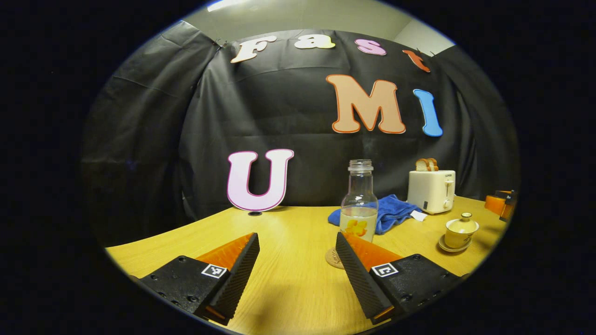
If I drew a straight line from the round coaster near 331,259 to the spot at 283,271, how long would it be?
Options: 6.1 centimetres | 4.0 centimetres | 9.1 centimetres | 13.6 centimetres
9.1 centimetres

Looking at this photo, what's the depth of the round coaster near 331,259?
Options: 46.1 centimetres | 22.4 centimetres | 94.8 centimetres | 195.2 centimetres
22.4 centimetres

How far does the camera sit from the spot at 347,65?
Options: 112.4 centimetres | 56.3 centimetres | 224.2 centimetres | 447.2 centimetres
56.3 centimetres

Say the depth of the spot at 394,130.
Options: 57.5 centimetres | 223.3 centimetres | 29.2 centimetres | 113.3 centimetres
57.5 centimetres

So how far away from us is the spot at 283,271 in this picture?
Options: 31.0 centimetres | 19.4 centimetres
19.4 centimetres

